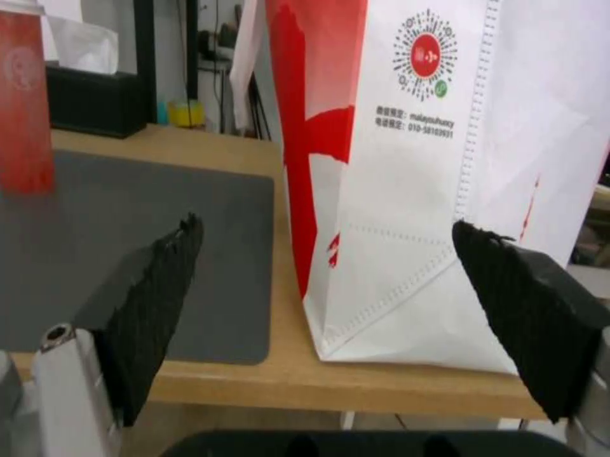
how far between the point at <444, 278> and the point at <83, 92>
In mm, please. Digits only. 744
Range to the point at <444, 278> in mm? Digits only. 242
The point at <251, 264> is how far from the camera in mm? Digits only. 372
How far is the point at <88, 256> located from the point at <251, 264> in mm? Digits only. 185
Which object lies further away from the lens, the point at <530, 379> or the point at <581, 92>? point at <581, 92>
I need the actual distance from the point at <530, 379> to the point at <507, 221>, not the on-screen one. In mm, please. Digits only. 170
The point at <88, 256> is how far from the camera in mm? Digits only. 352
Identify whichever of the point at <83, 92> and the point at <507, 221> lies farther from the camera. point at <83, 92>
